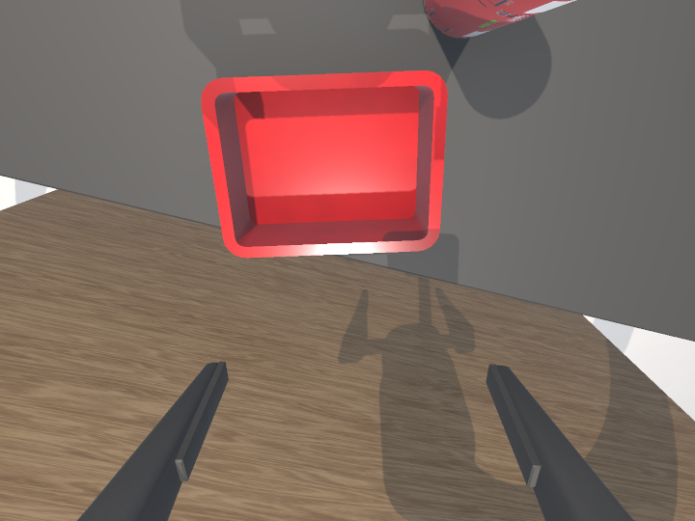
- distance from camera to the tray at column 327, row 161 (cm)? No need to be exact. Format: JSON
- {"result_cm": 28}
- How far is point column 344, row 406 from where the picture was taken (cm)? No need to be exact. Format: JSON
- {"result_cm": 51}
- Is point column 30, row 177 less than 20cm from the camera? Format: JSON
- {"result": false}
